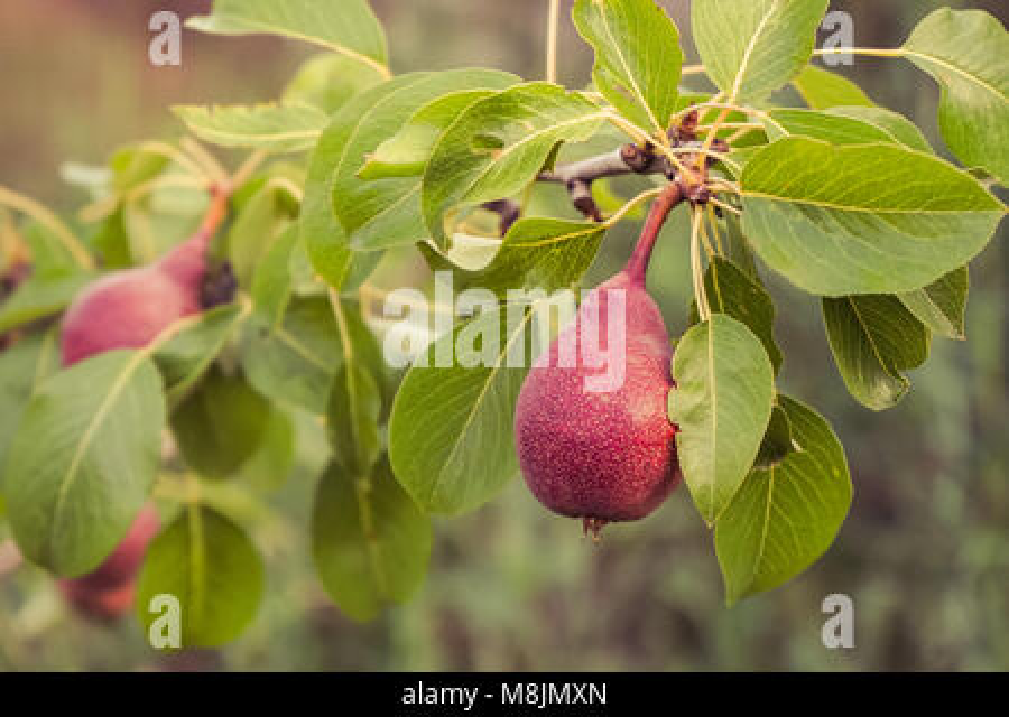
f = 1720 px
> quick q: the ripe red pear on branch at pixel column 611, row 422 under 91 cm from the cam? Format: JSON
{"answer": true}
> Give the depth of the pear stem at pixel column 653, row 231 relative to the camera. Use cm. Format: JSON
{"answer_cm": 47.1}
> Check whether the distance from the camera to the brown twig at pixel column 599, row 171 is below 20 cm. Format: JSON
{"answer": false}
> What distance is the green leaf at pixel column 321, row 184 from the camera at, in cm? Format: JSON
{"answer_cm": 49.1}
